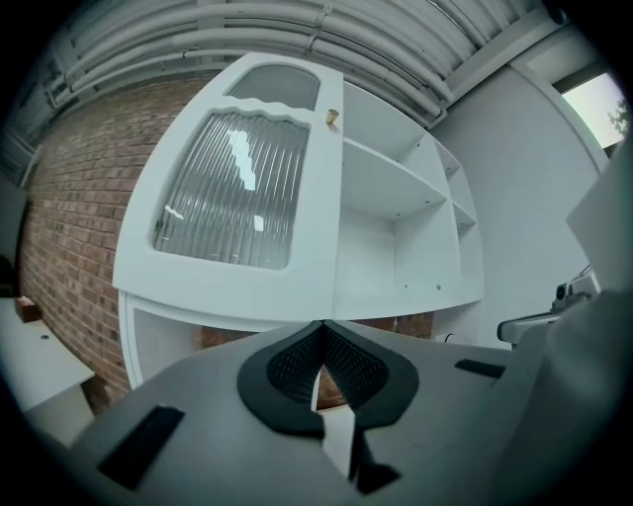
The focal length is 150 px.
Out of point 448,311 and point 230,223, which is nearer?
point 230,223

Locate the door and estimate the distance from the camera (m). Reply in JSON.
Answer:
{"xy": [237, 187], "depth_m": 0.172}

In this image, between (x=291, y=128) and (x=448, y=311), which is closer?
(x=291, y=128)

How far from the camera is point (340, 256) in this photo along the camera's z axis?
48.1 centimetres

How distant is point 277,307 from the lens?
160mm

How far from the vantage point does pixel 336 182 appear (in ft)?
0.689

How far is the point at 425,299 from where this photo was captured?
399mm

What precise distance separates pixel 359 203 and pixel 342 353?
47.8cm

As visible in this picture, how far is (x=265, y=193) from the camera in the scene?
0.596 ft

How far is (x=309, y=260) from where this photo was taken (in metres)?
0.180

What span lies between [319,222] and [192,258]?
15.9 centimetres

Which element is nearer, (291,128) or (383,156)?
(291,128)

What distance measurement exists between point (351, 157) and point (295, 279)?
0.285m

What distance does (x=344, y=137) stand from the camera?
255 millimetres

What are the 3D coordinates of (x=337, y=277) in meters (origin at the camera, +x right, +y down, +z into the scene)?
(0.063, 0.086, 0.468)

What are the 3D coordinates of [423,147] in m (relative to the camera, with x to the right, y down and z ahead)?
(0.419, -0.408, 0.447)

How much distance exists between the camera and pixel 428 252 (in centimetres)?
42.0

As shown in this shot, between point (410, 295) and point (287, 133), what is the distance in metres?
0.571
